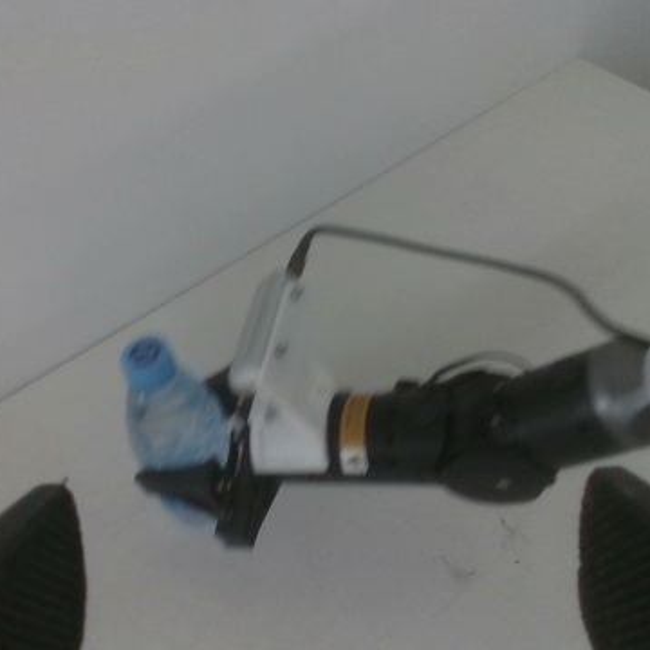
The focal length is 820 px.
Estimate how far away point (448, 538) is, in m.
0.580
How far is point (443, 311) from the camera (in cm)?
71.3
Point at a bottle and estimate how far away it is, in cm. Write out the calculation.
Position in the image: (174, 416)
Edges: (127, 406), (215, 398)
Size in the image = sqrt((215 - 127)^2 + (406 - 398)^2) = 88 px
Actual size: about 5.3 cm
Depth = focal length * actual size / size in the image = 820 * 5.3 / 88 = 49.4 cm
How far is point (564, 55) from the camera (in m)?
0.906
